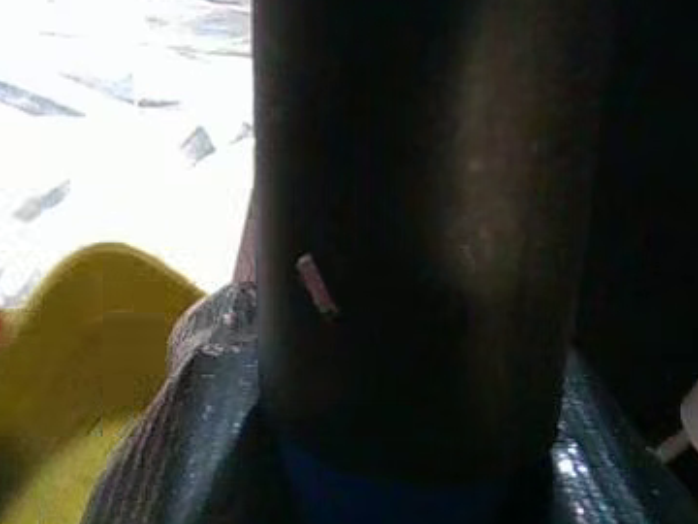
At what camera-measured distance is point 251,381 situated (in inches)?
2.60

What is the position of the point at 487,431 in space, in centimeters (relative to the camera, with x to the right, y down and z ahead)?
(1.0, 1.3, 6.0)

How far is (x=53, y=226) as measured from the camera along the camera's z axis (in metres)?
1.313

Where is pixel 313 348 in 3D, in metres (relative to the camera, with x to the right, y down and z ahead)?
(-0.003, 0.006, 0.059)

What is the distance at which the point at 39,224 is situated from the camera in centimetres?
130.8

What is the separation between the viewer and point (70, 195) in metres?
1.388

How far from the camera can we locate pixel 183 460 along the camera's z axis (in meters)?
0.060

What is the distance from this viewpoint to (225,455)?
0.197ft

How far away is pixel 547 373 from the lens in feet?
0.202

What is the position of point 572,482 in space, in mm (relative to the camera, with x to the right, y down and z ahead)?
(17, 17, 61)

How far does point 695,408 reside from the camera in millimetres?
772

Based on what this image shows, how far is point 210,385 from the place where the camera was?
2.58 inches
